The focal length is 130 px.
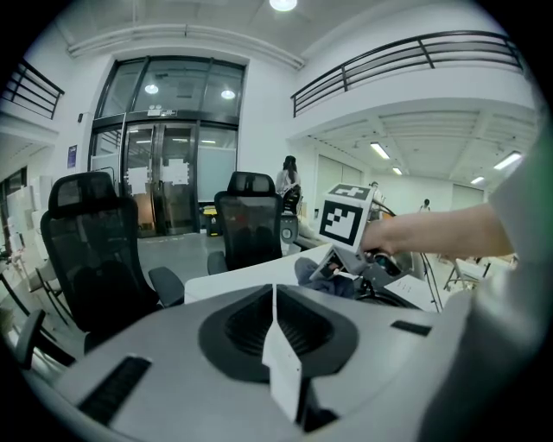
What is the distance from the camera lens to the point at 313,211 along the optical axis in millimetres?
3965

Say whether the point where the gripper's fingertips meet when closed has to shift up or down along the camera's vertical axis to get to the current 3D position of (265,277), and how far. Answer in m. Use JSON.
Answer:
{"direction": "down", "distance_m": 0.128}

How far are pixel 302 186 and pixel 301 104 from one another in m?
2.13

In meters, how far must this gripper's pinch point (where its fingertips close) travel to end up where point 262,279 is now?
0.31

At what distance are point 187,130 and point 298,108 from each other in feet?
8.59

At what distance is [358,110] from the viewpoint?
4.558 ft

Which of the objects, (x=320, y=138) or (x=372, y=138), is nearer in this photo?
(x=372, y=138)

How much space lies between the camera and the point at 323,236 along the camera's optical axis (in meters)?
0.18

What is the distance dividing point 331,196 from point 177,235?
3.25 meters

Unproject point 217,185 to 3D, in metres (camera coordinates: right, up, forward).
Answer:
(-1.288, 0.815, 2.743)

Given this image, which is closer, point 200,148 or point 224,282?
point 224,282

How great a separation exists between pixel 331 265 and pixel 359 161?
6037 millimetres

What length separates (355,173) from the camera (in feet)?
15.17

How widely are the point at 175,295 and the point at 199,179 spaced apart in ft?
9.31

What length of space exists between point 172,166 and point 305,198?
3.36m

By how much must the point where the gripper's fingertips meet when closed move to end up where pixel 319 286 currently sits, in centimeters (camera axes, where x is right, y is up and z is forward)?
(7.6, -6.9, 11.4)

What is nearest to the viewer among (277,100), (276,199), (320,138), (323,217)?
(323,217)

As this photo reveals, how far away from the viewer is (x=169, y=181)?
2199 mm

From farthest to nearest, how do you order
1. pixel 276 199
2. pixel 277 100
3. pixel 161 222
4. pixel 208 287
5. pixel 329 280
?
1. pixel 277 100
2. pixel 161 222
3. pixel 276 199
4. pixel 208 287
5. pixel 329 280

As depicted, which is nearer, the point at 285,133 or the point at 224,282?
the point at 224,282

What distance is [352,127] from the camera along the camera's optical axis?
2193 mm

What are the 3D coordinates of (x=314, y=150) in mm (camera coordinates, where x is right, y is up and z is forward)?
(1144, 2054, 3427)

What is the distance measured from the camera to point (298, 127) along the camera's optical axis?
2.52 meters

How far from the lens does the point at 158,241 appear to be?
2.12 meters

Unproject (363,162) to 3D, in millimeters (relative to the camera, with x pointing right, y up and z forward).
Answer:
(3604, 2387, 4445)

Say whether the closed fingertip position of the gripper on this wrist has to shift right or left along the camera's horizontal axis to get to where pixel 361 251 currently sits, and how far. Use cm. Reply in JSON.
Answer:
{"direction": "right", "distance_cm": 10.6}

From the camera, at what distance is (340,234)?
6.28 inches
